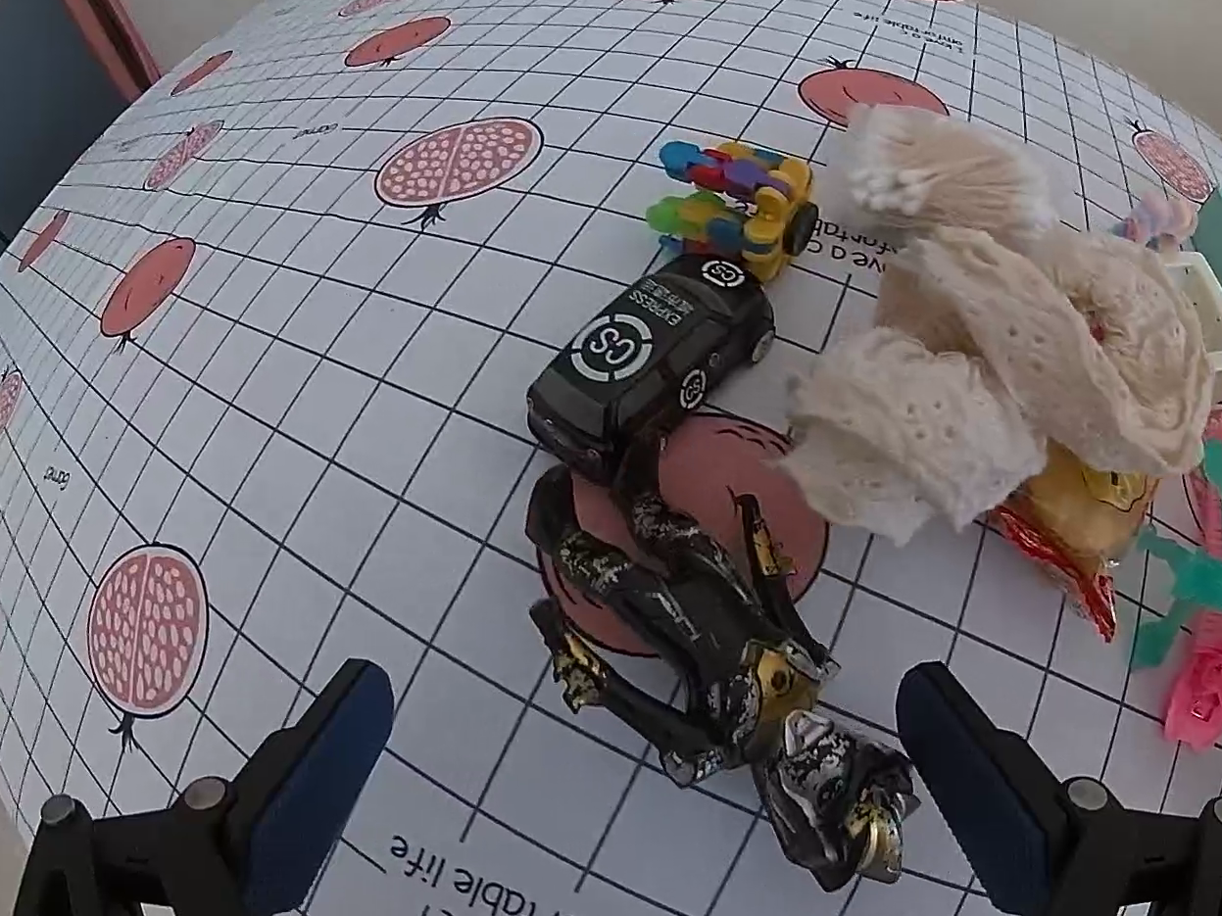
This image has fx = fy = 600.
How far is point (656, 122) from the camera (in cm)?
21.2
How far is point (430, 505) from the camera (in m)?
0.155
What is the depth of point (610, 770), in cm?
12.7
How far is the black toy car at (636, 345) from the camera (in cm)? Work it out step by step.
Actual size ≈ 3.2 cm
Endpoints: (605, 307), (689, 411)
Size in the image = sqrt((689 - 605)^2 + (411 - 307)^2) = 134 px
Distance from the camera = focal length * actual size / size in the image = 600 * 3.2 / 134 = 14.3 cm
